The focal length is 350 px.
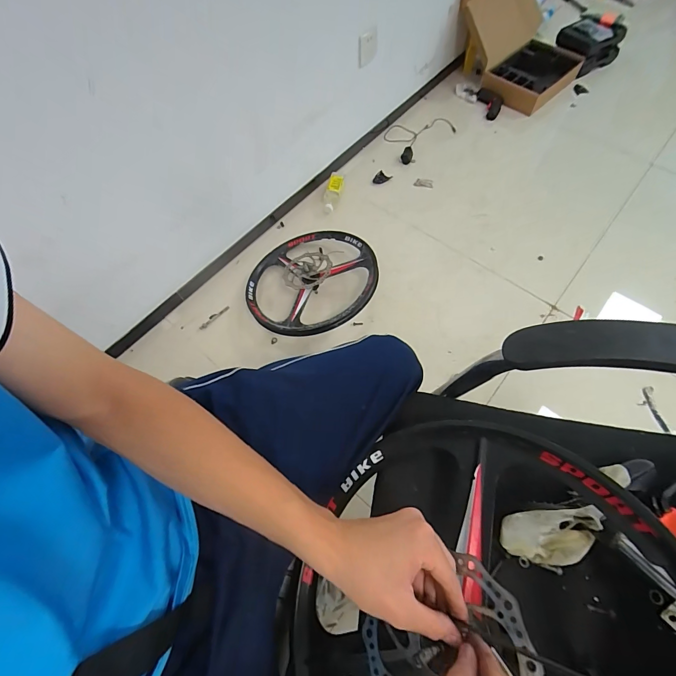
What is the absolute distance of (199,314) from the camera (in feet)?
3.659

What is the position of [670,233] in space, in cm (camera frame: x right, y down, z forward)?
(114.6, -36.1, 119.6)

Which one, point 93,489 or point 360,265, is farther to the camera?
point 360,265

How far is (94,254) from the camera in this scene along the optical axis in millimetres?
819

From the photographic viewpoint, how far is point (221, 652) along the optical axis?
35.1cm

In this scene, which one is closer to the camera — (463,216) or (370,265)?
(370,265)

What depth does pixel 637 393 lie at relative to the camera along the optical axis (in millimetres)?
942

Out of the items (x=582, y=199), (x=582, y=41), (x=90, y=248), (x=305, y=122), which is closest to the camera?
(x=90, y=248)

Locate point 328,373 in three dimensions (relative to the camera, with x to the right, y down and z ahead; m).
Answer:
(-0.013, 0.047, 0.460)

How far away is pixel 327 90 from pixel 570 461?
1.114 meters

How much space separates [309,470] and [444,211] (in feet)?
3.658

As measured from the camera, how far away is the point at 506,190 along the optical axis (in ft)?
4.351

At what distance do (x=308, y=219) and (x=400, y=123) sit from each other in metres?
0.646

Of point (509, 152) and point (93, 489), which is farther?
point (509, 152)

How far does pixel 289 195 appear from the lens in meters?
1.239

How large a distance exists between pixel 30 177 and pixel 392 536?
906 mm

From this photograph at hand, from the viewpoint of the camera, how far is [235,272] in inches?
46.02

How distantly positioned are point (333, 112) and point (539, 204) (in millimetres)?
846

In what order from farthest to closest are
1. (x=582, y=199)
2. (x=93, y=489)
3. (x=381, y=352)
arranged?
(x=582, y=199) > (x=381, y=352) > (x=93, y=489)

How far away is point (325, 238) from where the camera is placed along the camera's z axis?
46.54 inches

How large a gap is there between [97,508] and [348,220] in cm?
113.6

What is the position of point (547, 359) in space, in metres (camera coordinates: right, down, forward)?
(0.203, 0.021, 0.337)

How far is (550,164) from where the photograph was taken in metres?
1.413
